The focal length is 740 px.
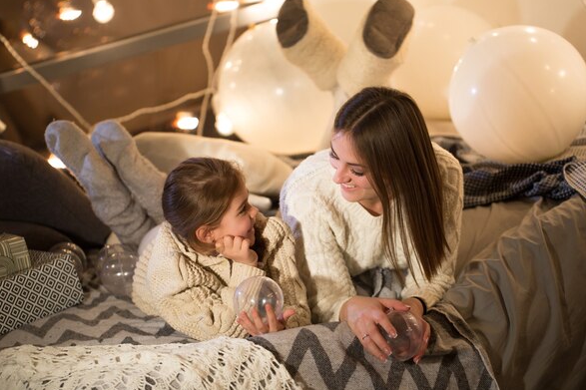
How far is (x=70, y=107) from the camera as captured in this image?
348 centimetres

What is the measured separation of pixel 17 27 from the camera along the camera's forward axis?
3.33 m

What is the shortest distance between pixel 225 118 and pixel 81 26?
0.98 m

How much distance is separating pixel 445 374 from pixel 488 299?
250mm

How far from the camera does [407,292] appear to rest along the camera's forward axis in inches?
69.4

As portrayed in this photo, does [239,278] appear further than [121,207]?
No

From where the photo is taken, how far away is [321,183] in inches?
67.1

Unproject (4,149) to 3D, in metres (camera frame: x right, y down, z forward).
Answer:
(-0.86, -0.14, 2.19)

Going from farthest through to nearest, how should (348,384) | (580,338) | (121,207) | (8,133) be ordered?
(8,133) > (121,207) > (580,338) > (348,384)

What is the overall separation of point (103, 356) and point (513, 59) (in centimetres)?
142

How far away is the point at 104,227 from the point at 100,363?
3.61 ft

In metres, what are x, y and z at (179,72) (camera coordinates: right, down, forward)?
(-0.60, -0.64, 3.88)

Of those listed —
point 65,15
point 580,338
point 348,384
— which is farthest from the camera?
point 65,15

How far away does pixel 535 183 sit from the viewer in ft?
7.01

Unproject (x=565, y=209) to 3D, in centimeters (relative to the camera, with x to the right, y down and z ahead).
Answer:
(70, 4, 191)

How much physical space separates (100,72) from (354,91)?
1678 millimetres

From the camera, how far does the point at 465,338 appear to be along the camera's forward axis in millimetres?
1566

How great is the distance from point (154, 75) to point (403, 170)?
253 cm

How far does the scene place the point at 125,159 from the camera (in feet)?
7.14

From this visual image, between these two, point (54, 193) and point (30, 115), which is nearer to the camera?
point (54, 193)

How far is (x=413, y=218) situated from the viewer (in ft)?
5.25

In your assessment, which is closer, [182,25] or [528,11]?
[528,11]

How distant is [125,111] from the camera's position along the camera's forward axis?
3.78 meters
